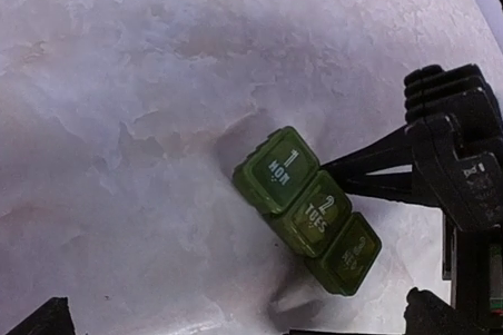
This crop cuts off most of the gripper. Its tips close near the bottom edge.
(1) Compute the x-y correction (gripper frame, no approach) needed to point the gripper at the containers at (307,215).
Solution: right 0.034 meters; down 0.031 meters
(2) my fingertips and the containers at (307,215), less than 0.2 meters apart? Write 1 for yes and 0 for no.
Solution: 1
